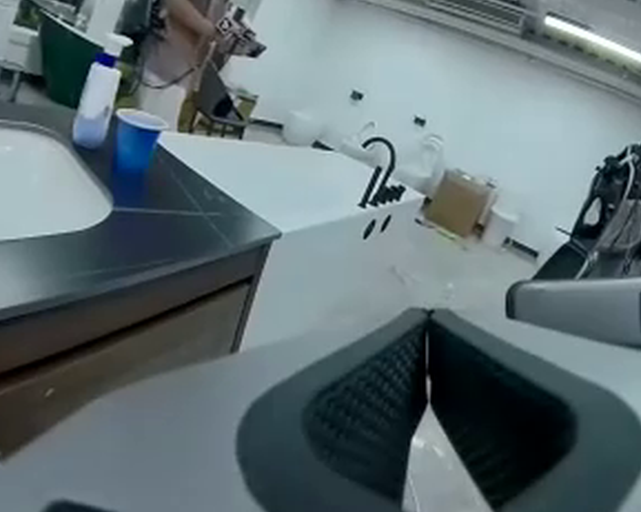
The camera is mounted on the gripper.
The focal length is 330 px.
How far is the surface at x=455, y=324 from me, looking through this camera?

10 centimeters

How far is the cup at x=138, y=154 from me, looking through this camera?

47 centimeters

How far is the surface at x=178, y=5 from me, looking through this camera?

114 centimeters

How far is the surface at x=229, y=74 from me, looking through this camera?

413 centimeters

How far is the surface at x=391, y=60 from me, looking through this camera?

418 centimeters

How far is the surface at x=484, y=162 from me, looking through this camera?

393 centimeters

